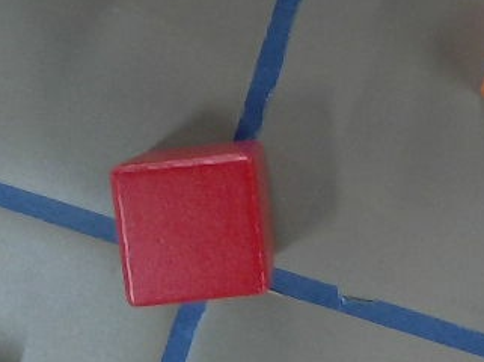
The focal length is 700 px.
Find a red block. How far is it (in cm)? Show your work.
Location: (189, 205)
Endpoints: (118, 232), (268, 215)
Size in the image = √((268 − 118)² + (232 − 215)²) = 151 px
Actual size ≈ 5.1 cm
Distance = focal length × actual size / size in the image = 700 × 5.1 / 151 = 23.6 cm
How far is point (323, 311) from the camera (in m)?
0.289
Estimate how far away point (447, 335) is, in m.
0.288
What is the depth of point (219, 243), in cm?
23.6
